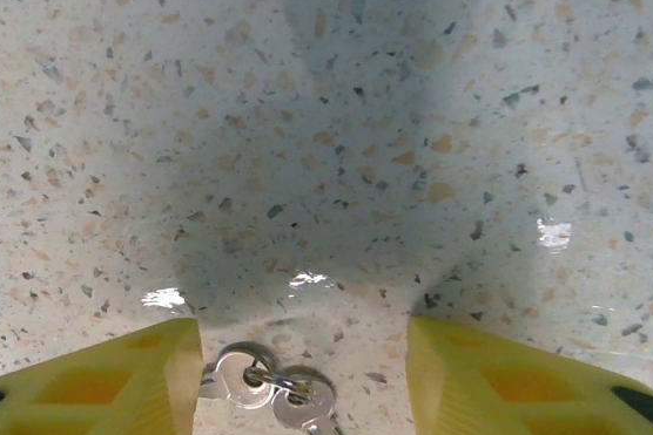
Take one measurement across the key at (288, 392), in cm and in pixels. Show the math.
Real size: about 2.9 cm
Endpoints: (212, 363), (335, 410)
Size in pixels = sqrt((335 - 212)^2 + (410 - 363)^2) = 132 px
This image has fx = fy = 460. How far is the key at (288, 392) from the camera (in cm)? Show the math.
Distance from the camera = focal length * real size / size in pixels = 460 * 2.9 / 132 = 10.1 cm
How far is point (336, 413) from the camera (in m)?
0.10
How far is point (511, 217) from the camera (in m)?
0.08
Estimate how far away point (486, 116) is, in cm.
7.3
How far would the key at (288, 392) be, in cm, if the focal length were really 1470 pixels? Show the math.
Distance from the camera = focal length * real size / size in pixels = 1470 * 2.9 / 132 = 32.3 cm
